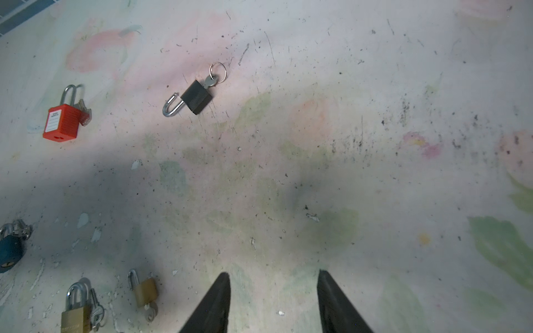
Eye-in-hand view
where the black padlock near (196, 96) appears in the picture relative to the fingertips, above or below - Above
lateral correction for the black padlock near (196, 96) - Left
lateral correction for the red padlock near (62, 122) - Left
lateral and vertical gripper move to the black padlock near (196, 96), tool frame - Left 8 cm; up 7 cm
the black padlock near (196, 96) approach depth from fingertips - 17 cm
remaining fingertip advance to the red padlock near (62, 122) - 22 cm
